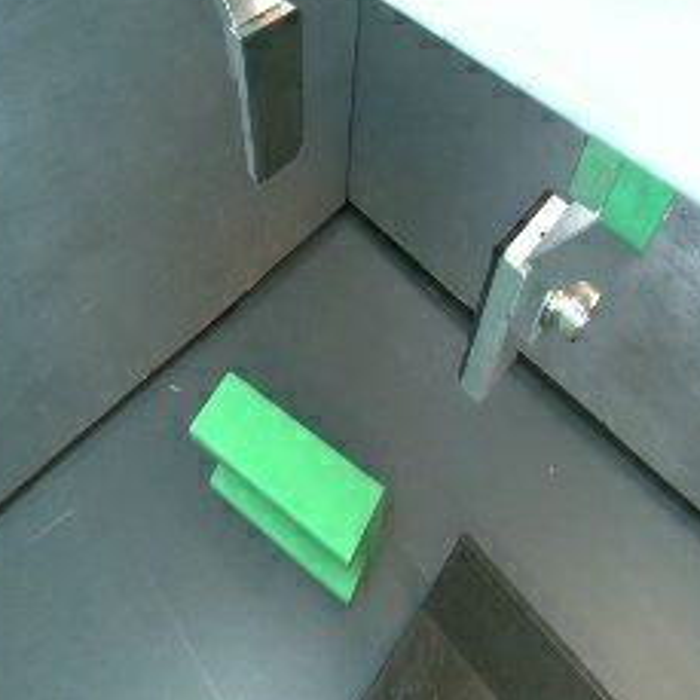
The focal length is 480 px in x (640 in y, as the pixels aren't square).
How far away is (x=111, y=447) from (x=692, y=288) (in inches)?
14.66

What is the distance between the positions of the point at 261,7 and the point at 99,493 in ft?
0.83

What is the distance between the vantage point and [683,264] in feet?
0.97

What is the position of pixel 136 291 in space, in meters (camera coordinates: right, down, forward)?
(-0.145, -0.030, 0.319)

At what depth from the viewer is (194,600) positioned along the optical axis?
269 millimetres

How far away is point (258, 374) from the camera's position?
0.34 m

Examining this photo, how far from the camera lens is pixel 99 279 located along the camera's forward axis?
30.7 centimetres

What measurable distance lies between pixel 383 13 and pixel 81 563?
37.4cm

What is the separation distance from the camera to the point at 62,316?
0.973 feet

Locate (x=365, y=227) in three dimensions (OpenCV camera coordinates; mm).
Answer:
(13, -78, 407)

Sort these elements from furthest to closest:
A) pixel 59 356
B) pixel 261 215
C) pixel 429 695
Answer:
pixel 261 215 → pixel 59 356 → pixel 429 695

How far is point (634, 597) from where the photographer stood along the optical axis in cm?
27.5

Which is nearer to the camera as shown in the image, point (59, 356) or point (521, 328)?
point (521, 328)

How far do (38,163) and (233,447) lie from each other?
185mm

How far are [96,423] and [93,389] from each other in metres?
0.02

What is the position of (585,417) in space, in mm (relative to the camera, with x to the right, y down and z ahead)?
(160, 34, 328)

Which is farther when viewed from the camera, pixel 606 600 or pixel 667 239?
pixel 667 239

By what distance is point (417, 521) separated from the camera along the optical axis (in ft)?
0.96

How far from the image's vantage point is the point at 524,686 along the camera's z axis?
0.24m

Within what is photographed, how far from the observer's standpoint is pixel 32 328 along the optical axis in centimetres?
28.8

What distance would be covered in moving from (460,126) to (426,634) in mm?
266

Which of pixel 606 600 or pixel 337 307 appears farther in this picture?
pixel 337 307

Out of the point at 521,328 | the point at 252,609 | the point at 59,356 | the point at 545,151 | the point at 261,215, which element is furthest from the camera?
the point at 261,215
